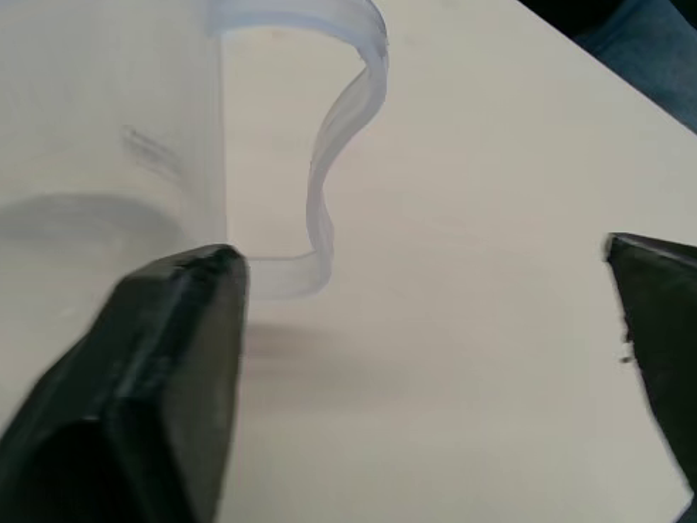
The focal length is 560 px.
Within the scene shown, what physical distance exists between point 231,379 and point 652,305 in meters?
0.066

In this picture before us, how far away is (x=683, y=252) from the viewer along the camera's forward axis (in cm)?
8.0

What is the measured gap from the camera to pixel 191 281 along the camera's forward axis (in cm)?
7.4

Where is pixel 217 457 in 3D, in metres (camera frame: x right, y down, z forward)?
(-0.018, 0.026, 0.074)

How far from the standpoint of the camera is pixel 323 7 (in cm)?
10.3

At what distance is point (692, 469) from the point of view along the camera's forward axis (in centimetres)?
7.3

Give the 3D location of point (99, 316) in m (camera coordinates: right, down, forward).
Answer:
(-0.030, 0.007, 0.067)

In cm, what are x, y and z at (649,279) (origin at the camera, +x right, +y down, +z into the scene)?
(4.7, 0.3, 8.5)

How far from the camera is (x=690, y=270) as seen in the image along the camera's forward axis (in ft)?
0.244

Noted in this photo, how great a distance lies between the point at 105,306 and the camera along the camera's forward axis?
2.70 inches

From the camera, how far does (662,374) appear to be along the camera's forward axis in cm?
8.1

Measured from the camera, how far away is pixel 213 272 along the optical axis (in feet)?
0.258

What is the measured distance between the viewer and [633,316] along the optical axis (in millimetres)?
91
